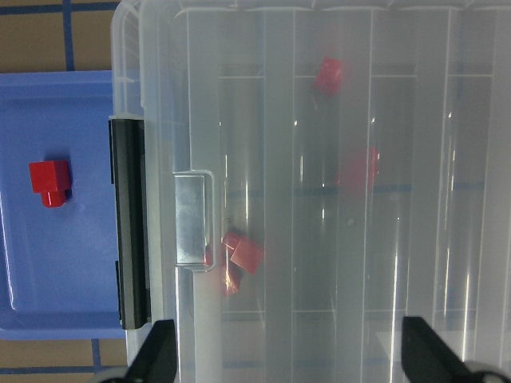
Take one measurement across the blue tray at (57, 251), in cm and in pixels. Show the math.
True size ≈ 33.5 cm
Edge pixels: (54, 73), (61, 338)
Apparent size = √((61 − 54)² + (338 − 73)²) = 265 px
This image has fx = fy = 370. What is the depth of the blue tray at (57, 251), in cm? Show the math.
Distance = focal length × true size / apparent size = 370 × 33.5 / 265 = 46.8 cm
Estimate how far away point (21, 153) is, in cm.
47.0
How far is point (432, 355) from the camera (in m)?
0.119
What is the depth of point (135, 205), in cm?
29.9
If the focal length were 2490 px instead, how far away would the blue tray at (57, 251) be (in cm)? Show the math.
Distance = focal length × true size / apparent size = 2490 × 33.5 / 265 = 314.8 cm
